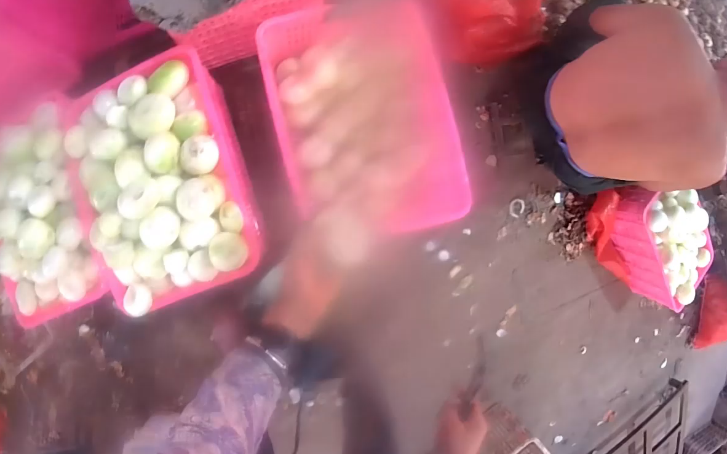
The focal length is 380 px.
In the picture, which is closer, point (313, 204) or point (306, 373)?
point (313, 204)

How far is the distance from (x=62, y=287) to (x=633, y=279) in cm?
187.9

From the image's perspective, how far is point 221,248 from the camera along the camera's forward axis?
69.8 centimetres

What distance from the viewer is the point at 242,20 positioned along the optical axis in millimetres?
751

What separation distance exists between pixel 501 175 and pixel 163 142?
3.220 ft

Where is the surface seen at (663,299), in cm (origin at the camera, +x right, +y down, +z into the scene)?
(119.1, 25.5, 113.1)

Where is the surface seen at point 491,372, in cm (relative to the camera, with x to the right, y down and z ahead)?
(48.8, 54.4, 130.1)

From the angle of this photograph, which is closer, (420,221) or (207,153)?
(207,153)

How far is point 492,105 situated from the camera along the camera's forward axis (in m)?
1.097

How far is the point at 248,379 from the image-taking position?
1.273 ft

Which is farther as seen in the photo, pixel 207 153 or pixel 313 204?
pixel 313 204

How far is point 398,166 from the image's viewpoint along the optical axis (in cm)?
100.2

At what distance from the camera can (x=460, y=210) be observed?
3.740ft

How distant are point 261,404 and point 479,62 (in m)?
1.047

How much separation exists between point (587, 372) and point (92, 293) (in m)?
1.794

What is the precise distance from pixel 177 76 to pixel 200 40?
0.136 m

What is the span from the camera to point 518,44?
105.2cm

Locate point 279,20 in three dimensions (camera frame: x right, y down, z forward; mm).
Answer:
(-182, -458, 728)

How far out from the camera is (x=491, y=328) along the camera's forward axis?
1261mm

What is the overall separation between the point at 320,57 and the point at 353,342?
0.797 meters

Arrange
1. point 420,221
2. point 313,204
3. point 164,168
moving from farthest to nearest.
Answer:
point 420,221
point 313,204
point 164,168

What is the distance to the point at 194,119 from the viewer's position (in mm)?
704

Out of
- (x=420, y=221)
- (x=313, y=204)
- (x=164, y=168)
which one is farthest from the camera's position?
(x=420, y=221)
